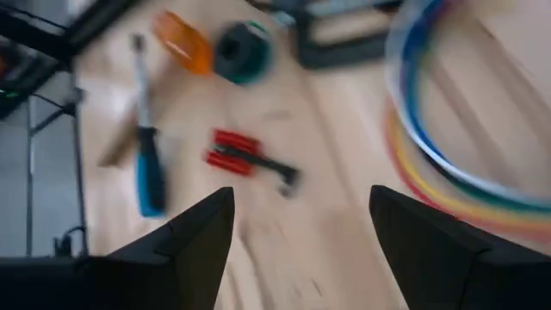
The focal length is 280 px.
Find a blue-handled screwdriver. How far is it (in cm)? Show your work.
Position in the image: (150, 175)
Opposite edges: (138, 34), (153, 216)
Size in pixels = √((153 − 138)² + (216 − 34)²) = 183 px
Actual size ≈ 26.0 cm
Distance from the camera = focal length × actual size ÷ size in pixels = 280 × 26.0 ÷ 183 = 39.8 cm
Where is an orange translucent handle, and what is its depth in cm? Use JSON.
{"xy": [182, 40], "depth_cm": 36.8}
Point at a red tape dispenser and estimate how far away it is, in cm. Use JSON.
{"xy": [234, 155], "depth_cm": 32.4}
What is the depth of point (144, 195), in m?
0.36
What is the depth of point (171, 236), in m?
0.07
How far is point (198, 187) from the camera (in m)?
0.36
